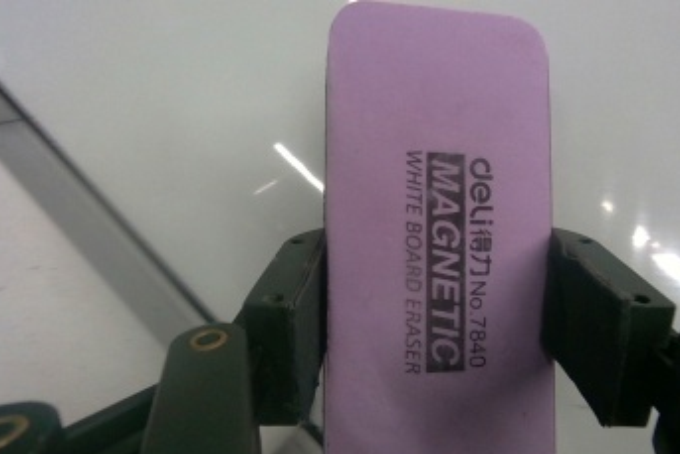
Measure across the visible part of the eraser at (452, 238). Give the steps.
Physical size: about 4.8 cm
Edges: (328, 238), (548, 238)
Size in the image = 548 - 328 = 220 px
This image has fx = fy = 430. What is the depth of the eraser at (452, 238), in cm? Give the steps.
Distance from the camera = focal length * physical size / size in the image = 430 * 4.8 / 220 = 9.4 cm
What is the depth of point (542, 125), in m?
0.10
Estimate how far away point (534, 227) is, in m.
0.09
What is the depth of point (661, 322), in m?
0.07
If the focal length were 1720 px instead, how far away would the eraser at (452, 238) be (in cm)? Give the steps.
Distance from the camera = focal length * physical size / size in the image = 1720 * 4.8 / 220 = 37.5 cm
